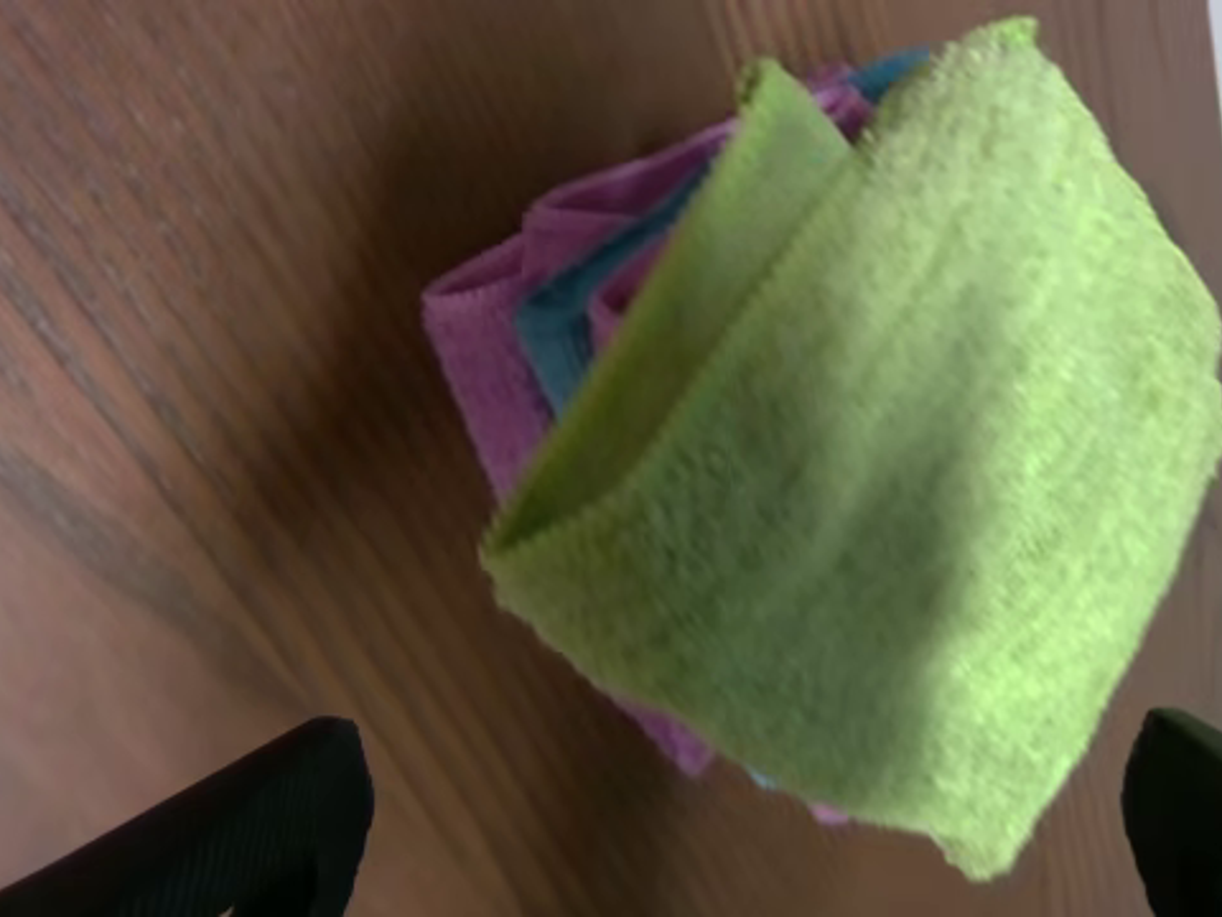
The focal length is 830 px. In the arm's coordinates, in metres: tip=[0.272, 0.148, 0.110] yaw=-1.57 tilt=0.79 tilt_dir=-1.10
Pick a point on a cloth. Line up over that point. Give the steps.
Cloth: pixel (836, 536)
Going straight down, the gripper lands at: (556, 662)
Offset right in the picture ~ 0.042 m
Offset up in the picture ~ 0.016 m
Picture right, in the arm's axes = (cos(yaw), sin(yaw)) = (cos(-1.57), sin(-1.57)) = (0.001, -1.000)
Picture up, in the arm's axes = (-sin(yaw), cos(yaw)) = (1.000, 0.001)
Move = offset right * picture right + offset up * picture up = 0.042 * (0.001, -1.000) + 0.016 * (1.000, 0.001) = (0.016, -0.042) m
New position = tip + move = (0.272, 0.148) + (0.016, -0.042) = (0.288, 0.106) m
Distance to move = sqrt(0.016**2 + (-0.042)**2) = 0.045 m
Already lined up (within 0.02 m)? 0.045 >= 0.02, so no
